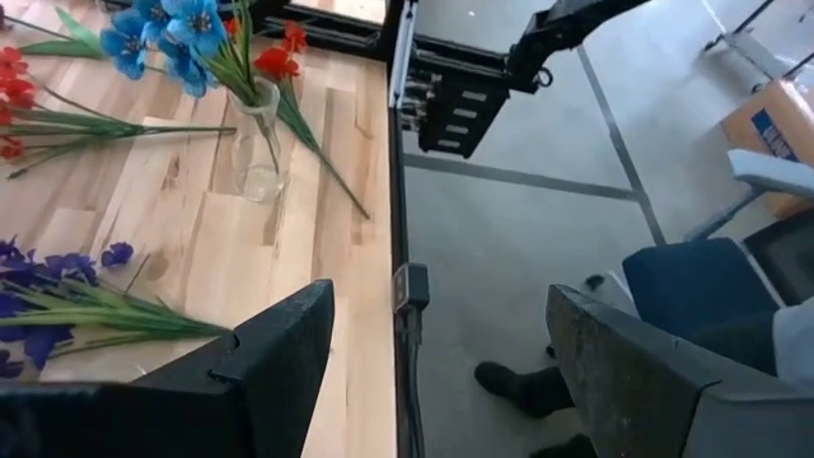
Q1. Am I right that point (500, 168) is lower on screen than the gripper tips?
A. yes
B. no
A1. B.

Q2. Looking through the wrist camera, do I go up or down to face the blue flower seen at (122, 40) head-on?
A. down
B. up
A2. B.

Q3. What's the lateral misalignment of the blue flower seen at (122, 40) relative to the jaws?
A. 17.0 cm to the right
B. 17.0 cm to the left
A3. B.

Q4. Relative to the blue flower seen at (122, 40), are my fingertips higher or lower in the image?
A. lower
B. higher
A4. A.

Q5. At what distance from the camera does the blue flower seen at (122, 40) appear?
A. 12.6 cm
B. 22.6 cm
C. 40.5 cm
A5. B.

